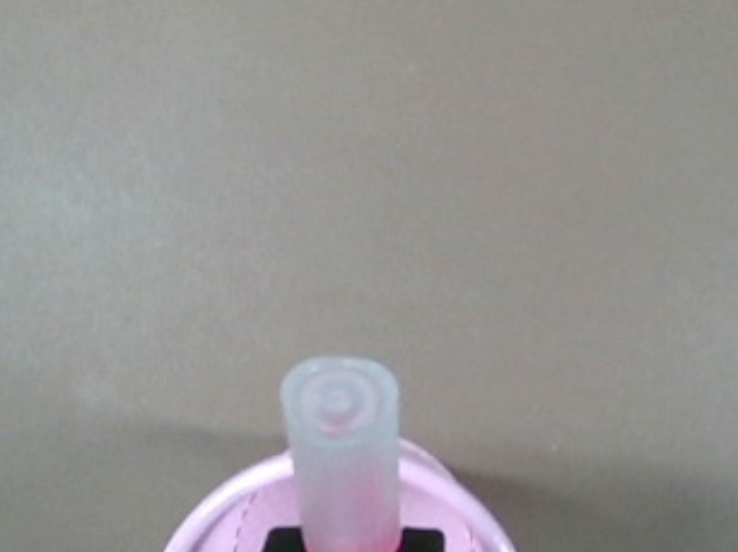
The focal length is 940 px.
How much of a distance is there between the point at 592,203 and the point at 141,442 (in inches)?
6.67

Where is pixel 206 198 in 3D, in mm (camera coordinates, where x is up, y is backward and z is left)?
(26, -316, 54)

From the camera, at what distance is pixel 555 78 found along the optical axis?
12.49 inches

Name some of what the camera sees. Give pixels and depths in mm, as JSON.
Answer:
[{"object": "pale cap", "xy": [341, 449], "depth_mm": 133}]

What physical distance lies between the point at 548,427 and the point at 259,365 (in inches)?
3.85

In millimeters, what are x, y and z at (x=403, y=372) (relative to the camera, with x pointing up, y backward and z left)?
(-32, -309, -12)

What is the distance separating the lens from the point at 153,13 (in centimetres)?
32.2

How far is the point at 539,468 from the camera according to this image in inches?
12.05

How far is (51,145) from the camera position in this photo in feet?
1.04

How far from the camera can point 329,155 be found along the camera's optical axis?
1.038 ft

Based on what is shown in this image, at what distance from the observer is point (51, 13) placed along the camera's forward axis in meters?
0.32

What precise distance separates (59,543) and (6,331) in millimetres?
72

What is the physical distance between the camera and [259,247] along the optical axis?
314 mm

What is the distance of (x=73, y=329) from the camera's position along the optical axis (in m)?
0.31

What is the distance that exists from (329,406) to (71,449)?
0.20 metres
